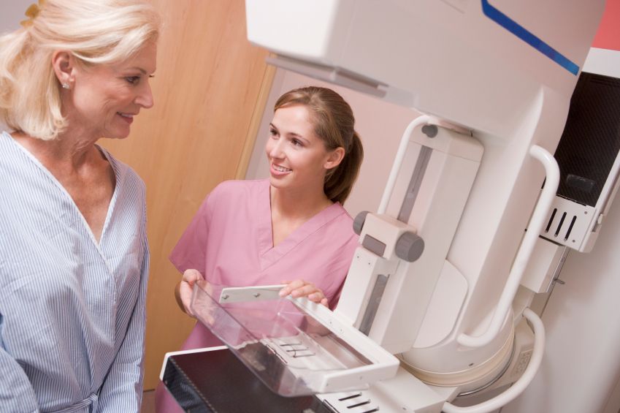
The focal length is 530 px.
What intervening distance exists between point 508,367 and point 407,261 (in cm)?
49

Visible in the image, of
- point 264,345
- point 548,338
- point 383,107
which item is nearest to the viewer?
point 264,345

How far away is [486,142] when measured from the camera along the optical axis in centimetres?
104

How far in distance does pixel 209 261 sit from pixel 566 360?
0.97 m

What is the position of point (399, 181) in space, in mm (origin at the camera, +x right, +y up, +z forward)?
(175, 49, 1037)

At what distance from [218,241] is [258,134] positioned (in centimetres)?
112

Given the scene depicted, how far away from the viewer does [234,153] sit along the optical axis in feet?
8.21

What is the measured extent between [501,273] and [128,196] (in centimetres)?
88

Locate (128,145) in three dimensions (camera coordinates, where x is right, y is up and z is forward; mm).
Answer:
(-749, 253, 2170)

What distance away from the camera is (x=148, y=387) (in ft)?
8.59

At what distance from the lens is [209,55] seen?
224 cm

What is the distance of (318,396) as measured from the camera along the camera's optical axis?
1.02m

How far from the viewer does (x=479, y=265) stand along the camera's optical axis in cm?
104

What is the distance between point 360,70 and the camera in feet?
2.36

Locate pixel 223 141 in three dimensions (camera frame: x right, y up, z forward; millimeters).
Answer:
(-401, 300, 2434)

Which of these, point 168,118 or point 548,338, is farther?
point 168,118

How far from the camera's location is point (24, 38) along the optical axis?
1.12 metres

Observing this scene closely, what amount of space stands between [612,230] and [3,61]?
4.59 ft

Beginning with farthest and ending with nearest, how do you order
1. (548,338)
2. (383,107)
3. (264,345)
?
(383,107)
(548,338)
(264,345)

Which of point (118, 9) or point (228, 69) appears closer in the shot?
point (118, 9)

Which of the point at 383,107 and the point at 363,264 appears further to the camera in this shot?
the point at 383,107

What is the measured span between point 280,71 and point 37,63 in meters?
1.54

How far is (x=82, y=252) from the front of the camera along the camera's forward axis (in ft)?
3.64
